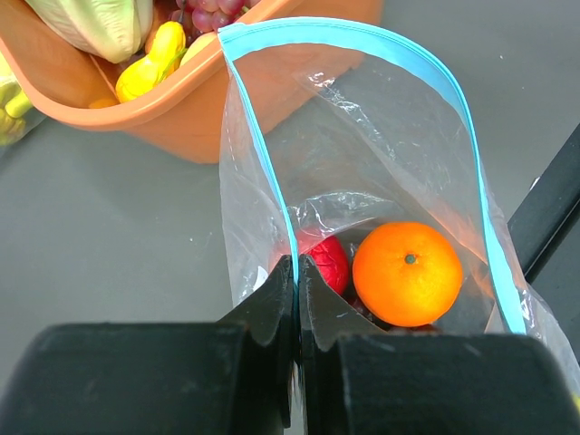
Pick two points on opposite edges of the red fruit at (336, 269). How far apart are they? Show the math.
Actual size ≈ 4.1 cm
Edges: (320, 242), (347, 286)
Size in pixels = sqrt((347 - 320)^2 + (286 - 242)^2) = 52 px
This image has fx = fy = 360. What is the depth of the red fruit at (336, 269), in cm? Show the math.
Distance from the camera = focal length * actual size / size in pixels = 360 * 4.1 / 52 = 28.4 cm
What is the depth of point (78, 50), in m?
0.31
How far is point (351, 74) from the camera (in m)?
0.32
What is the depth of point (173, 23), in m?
0.28
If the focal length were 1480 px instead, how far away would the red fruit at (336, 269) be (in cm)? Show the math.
Distance from the camera = focal length * actual size / size in pixels = 1480 * 4.1 / 52 = 116.7 cm
